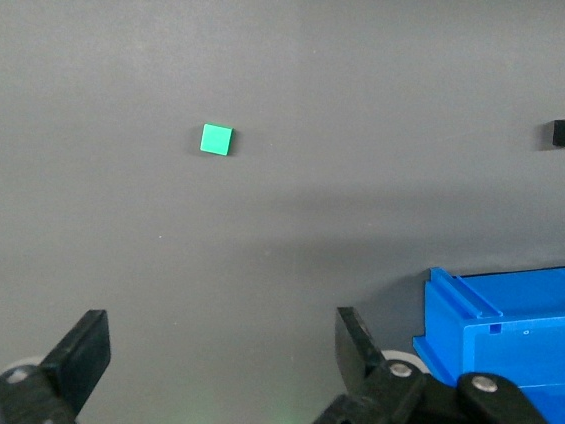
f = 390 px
how far till the fingertips are even with the green cube -> 37.1 cm.
From the camera's perspective on the wrist, up or down to point at the green cube? -> Up.
